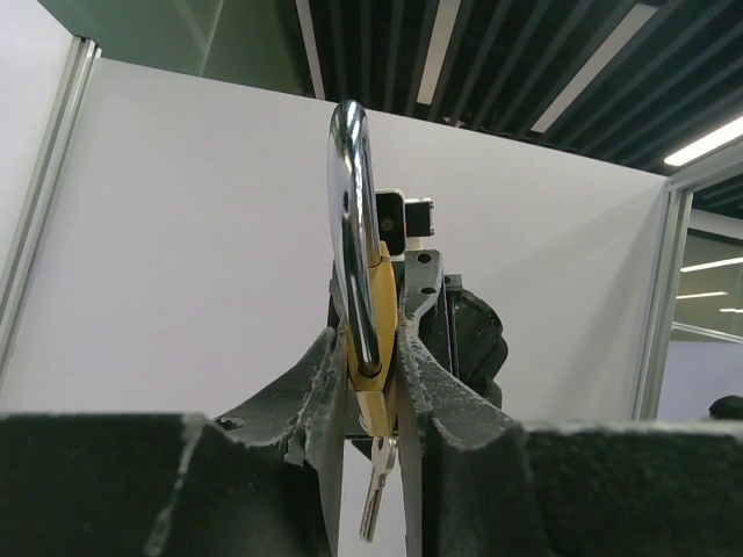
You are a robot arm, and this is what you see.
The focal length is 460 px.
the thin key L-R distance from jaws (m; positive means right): +0.006
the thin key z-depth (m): 0.169
